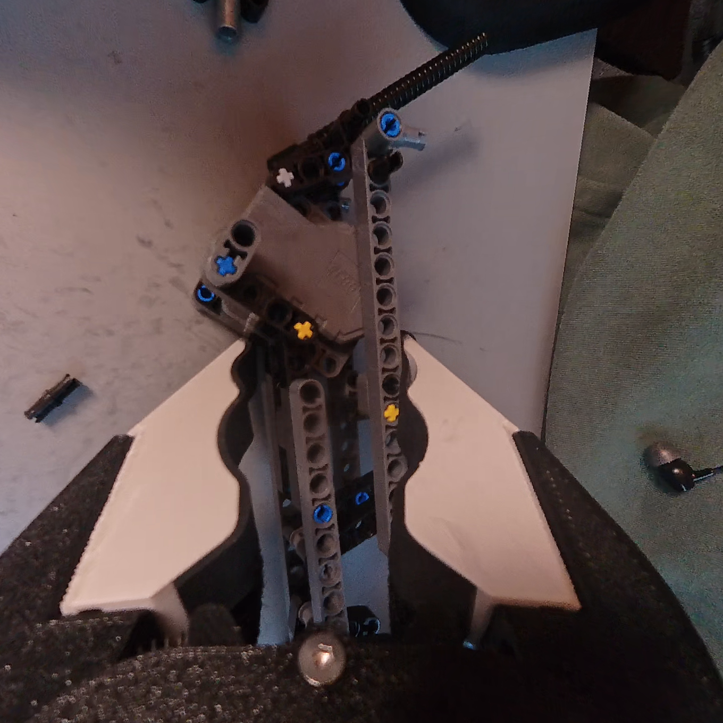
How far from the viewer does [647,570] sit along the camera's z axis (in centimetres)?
6.8

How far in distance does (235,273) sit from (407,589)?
0.072 metres

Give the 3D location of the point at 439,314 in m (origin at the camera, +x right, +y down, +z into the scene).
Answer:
(0.034, -0.020, 0.197)

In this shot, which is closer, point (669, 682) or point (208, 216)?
point (669, 682)

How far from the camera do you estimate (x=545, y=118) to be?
216mm

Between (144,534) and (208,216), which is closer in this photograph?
(144,534)

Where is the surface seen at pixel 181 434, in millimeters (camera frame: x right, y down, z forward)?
(-40, 16, 90)

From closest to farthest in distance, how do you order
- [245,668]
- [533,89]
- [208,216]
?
[245,668], [208,216], [533,89]

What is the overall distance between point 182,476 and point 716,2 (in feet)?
7.135

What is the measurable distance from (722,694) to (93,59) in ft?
0.607

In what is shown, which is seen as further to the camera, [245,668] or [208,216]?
[208,216]

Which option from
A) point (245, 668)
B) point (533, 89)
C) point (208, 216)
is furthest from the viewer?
point (533, 89)

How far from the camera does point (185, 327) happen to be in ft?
0.460

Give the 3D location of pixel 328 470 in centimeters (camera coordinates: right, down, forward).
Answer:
(-0.9, 2.9, 11.0)

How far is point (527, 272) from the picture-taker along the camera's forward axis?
225mm

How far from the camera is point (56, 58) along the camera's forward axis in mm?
115

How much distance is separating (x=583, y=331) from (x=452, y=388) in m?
0.145

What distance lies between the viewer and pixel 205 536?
68mm

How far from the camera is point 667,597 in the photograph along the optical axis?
6.4cm

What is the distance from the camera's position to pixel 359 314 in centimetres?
12.2

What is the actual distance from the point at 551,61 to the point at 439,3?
7.7 centimetres

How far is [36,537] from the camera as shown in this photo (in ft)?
0.215

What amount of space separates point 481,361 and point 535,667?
0.559ft
